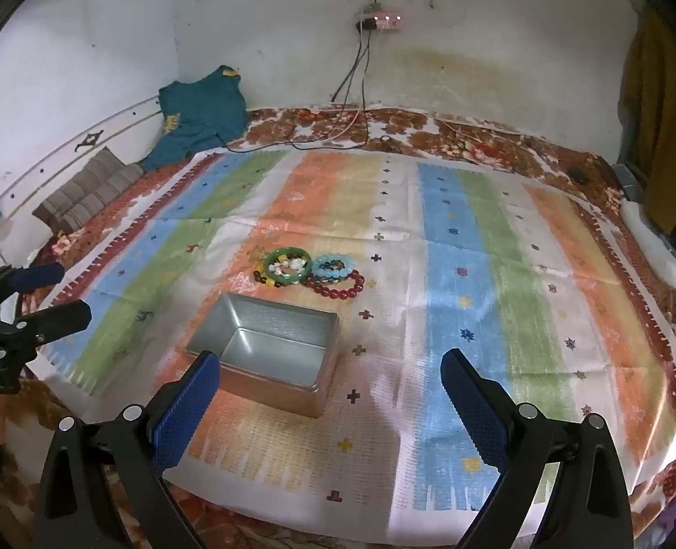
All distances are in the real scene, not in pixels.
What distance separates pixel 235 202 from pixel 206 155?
40.4 centimetres

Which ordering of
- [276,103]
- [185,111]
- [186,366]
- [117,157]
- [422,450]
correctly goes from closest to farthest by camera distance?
[422,450] → [186,366] → [117,157] → [185,111] → [276,103]

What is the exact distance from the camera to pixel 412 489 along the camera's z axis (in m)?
0.194

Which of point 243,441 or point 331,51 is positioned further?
point 331,51

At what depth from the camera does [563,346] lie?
12.18 inches

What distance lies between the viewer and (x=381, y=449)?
23.0 cm

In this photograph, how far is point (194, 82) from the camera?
1005mm

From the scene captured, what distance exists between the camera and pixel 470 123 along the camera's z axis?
882 mm

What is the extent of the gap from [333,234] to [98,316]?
0.453m

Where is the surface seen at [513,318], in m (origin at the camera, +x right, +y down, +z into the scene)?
(0.264, 0.065, 0.355)

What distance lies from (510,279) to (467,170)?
45.2cm

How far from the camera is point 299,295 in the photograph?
399 mm

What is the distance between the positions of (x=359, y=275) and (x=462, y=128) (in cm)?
83.5

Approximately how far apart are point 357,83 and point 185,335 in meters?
1.088

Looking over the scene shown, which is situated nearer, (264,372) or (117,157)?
(264,372)

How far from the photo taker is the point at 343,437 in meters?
0.242

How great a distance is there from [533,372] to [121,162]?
1.283 meters

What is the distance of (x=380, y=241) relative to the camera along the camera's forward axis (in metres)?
0.475

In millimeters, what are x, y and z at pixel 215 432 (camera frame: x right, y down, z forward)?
(-129, 165, 238)

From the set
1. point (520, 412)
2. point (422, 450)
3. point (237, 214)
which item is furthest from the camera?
point (237, 214)

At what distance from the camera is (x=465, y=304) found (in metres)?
0.377

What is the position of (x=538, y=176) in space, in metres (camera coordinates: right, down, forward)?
(0.683, -0.336, 0.728)

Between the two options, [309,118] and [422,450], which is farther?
[309,118]
